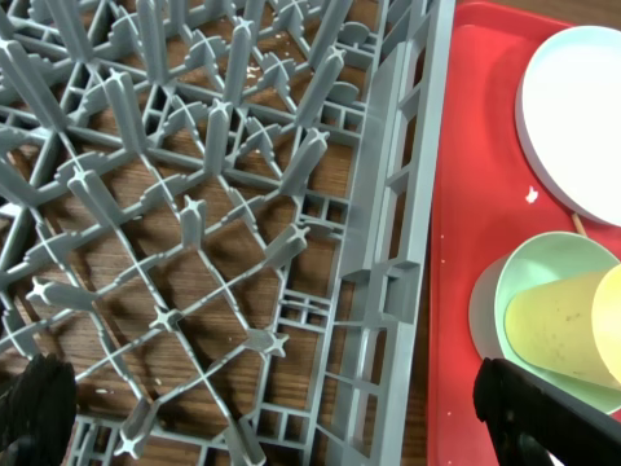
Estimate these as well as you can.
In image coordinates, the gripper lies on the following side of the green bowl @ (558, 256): left.
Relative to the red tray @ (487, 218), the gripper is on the left.
